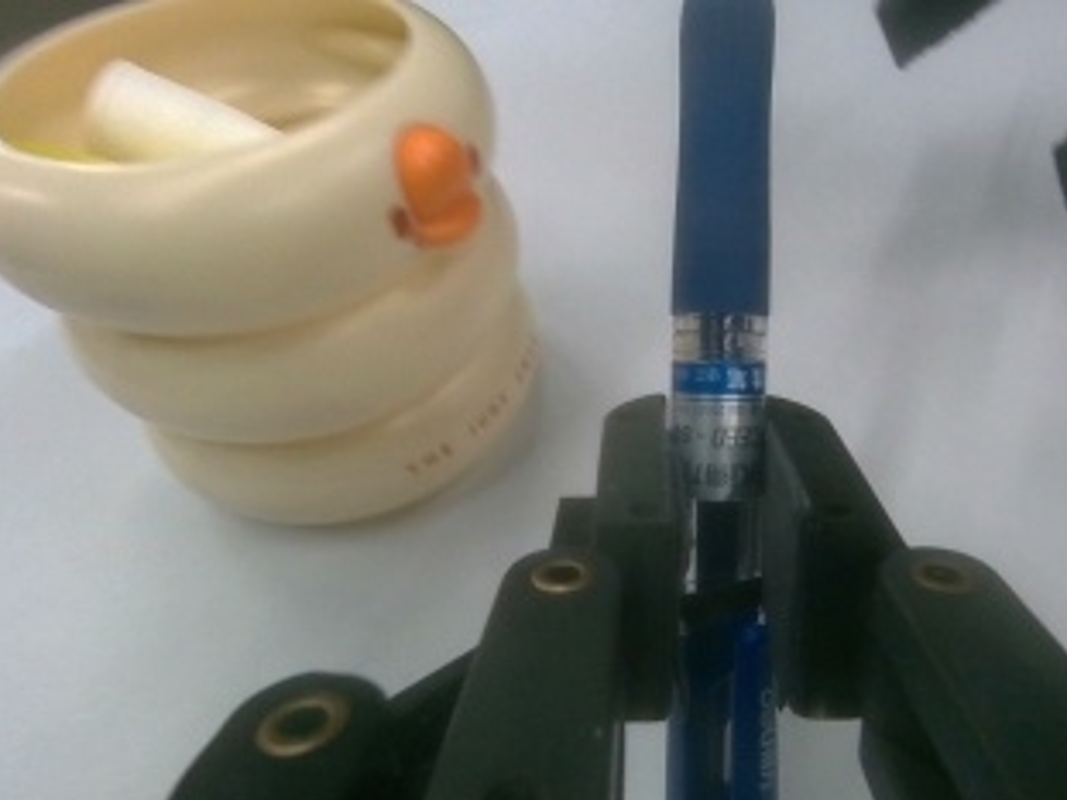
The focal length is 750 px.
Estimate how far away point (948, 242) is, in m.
0.262
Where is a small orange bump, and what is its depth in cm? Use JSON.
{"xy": [437, 166], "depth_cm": 13.5}
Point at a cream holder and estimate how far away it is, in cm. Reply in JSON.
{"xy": [276, 276], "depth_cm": 12.9}
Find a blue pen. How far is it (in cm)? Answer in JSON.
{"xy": [722, 729], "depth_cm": 8.3}
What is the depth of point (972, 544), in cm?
18.5
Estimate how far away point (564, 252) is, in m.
0.262
